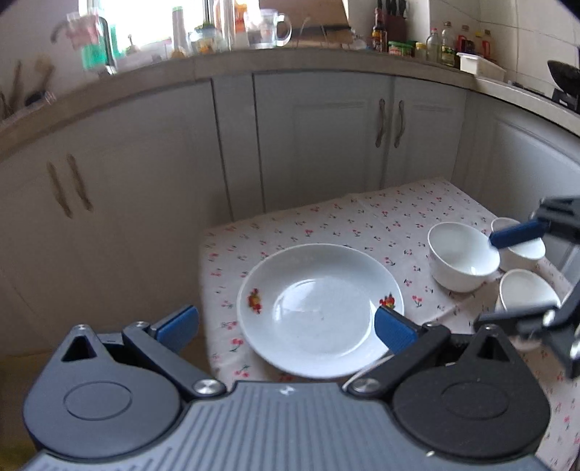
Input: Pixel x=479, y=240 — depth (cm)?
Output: Roughly 32.2 centimeters.
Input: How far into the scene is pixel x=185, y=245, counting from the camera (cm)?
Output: Roughly 66.7 centimeters.
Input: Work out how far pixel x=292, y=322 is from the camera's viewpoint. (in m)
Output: Roughly 0.297 meters.
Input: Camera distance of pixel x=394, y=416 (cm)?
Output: Roughly 4.5 centimeters.
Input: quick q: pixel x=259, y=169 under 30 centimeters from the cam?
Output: No.
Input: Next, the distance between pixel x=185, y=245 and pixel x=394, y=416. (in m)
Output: Roughly 0.686 meters.
